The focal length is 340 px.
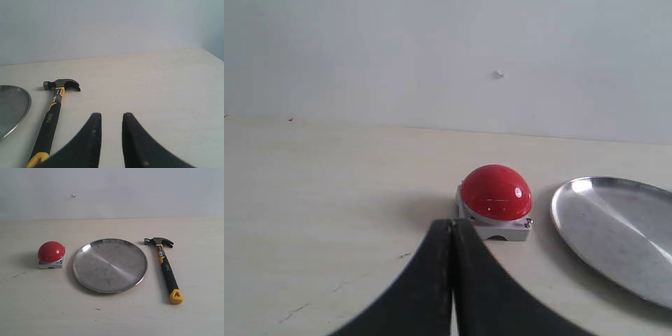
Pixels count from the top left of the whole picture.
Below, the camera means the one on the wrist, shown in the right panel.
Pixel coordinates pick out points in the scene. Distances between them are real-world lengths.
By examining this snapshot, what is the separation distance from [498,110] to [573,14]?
0.207 meters

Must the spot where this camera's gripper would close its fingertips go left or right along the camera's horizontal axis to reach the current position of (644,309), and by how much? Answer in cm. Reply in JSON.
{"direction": "right", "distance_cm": 19.4}

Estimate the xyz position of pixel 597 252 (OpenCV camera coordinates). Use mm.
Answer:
(178, 118, 409)

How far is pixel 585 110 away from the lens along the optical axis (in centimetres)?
67.4

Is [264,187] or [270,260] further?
[264,187]

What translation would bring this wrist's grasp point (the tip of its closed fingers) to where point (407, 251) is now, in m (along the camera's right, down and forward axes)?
(-0.046, 0.079, 0.267)

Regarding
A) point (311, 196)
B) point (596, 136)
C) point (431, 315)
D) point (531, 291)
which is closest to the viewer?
point (431, 315)

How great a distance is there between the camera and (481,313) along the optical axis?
65 mm

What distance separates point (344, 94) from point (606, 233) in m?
0.497

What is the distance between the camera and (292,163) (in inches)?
20.90

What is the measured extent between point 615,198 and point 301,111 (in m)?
0.572

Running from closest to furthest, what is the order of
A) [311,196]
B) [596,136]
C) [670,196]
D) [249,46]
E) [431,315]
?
[431,315], [311,196], [670,196], [249,46], [596,136]

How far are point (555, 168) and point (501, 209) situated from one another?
24.1cm

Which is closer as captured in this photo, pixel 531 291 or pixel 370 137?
pixel 531 291

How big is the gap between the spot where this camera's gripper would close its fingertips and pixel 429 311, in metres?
0.055

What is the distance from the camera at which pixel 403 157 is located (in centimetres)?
58.1

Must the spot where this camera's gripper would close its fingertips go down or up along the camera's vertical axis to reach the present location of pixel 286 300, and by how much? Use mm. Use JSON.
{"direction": "down", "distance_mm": 104}

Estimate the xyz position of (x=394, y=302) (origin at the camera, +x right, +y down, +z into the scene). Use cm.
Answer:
(-1.0, 3.0, 7.0)

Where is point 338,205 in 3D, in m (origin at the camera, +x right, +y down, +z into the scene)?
(-0.141, 0.069, 0.449)

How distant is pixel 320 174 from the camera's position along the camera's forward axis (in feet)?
1.685

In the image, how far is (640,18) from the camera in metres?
0.583

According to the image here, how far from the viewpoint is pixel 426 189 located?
49.8 centimetres

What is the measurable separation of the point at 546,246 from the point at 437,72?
36.4 centimetres

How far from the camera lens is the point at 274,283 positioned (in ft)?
1.096

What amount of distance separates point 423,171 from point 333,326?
11.00 inches

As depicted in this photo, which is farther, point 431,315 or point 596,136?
point 596,136

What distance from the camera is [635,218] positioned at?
0.478 m
